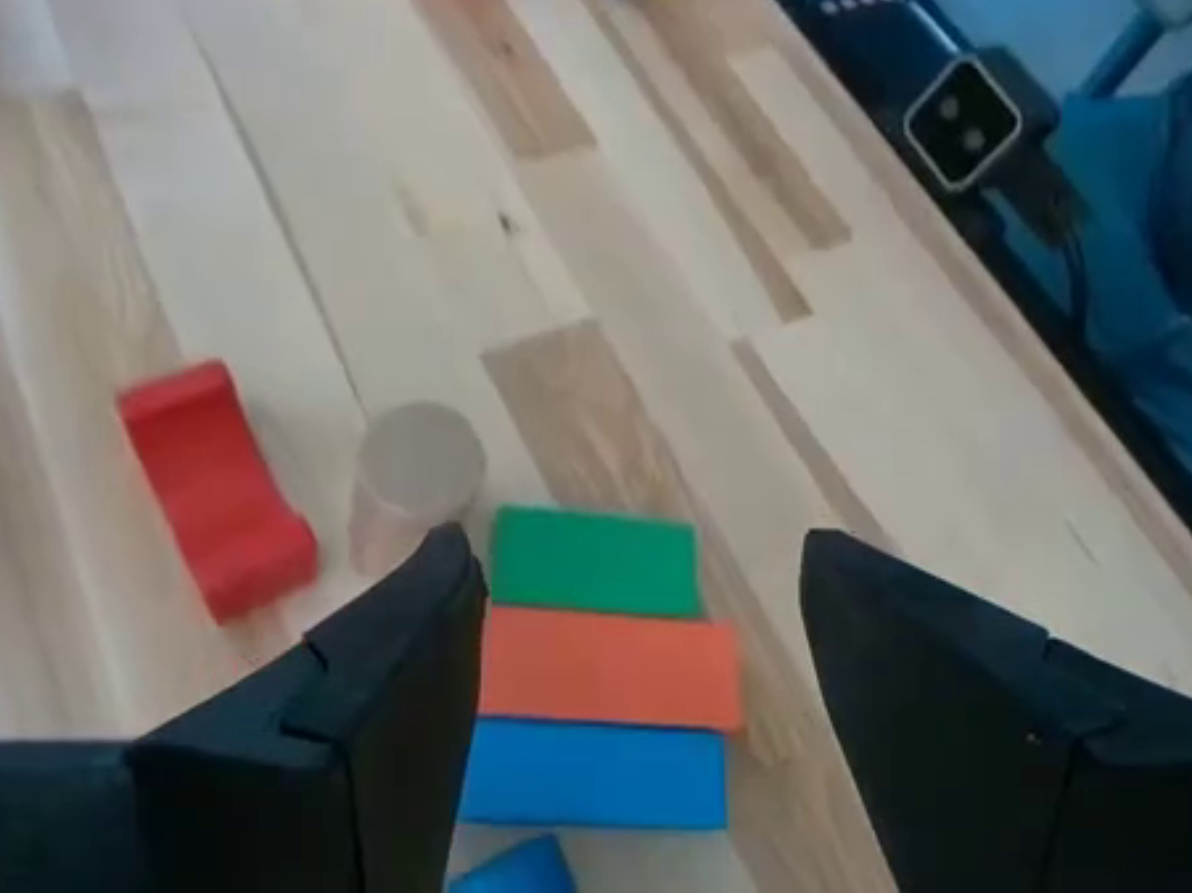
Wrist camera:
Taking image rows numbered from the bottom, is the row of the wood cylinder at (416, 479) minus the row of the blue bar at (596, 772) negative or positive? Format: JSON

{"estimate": "positive"}

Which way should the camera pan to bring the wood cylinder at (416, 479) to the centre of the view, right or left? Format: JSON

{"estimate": "left"}

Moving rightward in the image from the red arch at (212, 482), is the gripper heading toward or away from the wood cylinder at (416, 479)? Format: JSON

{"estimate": "toward"}

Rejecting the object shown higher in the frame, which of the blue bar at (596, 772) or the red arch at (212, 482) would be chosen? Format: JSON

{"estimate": "the blue bar"}

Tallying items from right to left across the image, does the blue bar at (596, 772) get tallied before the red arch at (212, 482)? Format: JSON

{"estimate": "yes"}

